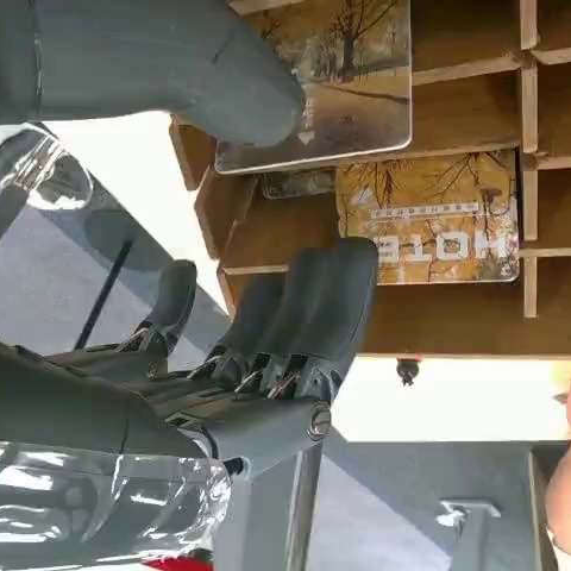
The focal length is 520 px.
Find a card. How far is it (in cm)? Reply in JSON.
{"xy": [433, 207], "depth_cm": 16.7}
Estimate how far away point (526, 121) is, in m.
0.140
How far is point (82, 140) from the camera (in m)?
0.298
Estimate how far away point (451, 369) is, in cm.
44.7
